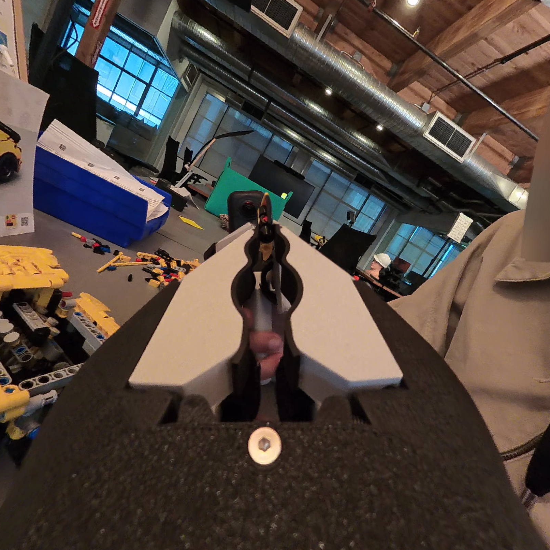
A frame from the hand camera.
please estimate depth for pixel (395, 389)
It's roughly 0.066 meters from the lens.
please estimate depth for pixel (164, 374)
It's roughly 0.067 meters from the lens.
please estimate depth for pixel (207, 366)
It's roughly 0.069 meters from the lens.
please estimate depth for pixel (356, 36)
It's roughly 3.367 meters from the lens.
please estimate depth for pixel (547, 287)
It's roughly 0.288 meters from the lens.
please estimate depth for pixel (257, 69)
It's roughly 4.526 meters from the lens.
